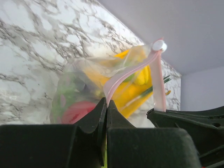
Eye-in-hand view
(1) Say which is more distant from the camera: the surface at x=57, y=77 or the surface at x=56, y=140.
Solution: The surface at x=57, y=77
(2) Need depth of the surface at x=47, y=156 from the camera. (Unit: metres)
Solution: About 0.030 m
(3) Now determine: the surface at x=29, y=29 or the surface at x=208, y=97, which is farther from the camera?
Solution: The surface at x=208, y=97
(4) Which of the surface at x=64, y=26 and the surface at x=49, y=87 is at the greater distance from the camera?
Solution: The surface at x=64, y=26
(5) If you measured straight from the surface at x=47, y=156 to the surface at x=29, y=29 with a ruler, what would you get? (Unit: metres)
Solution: About 0.516 m
